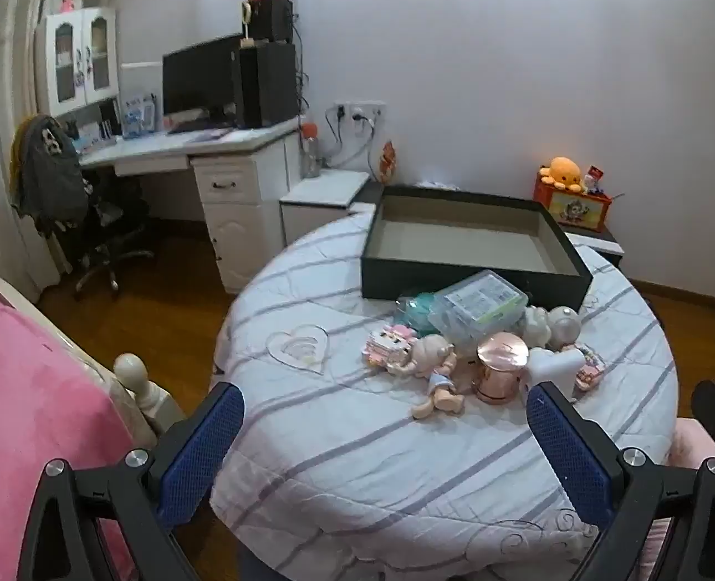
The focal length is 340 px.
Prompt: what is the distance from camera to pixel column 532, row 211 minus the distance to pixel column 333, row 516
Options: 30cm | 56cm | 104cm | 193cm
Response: 30cm

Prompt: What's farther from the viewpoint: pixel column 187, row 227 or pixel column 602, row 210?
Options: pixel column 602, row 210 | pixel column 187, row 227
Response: pixel column 187, row 227

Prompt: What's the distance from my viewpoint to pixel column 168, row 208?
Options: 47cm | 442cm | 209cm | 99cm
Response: 209cm

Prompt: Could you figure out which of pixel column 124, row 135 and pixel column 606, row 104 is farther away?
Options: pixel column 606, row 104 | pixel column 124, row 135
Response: pixel column 124, row 135

